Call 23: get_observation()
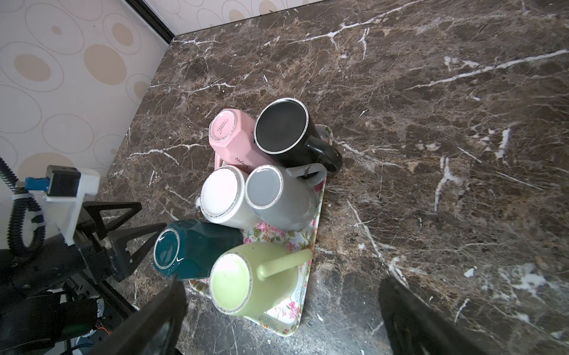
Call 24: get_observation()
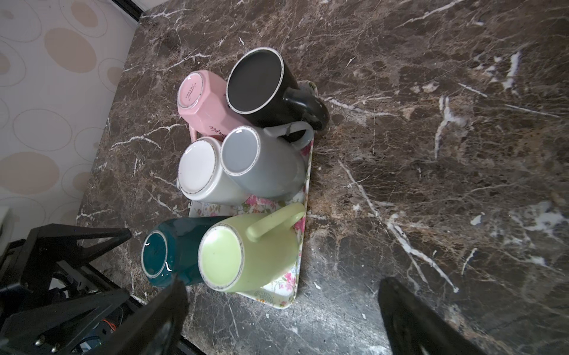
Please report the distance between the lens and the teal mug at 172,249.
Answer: 22cm
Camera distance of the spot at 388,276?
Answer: 22cm
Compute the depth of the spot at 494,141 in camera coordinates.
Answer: 20cm
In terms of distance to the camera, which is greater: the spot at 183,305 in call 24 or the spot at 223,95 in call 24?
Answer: The spot at 223,95 in call 24
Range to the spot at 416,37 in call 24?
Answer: 26cm
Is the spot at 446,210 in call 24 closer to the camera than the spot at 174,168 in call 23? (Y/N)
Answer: Y
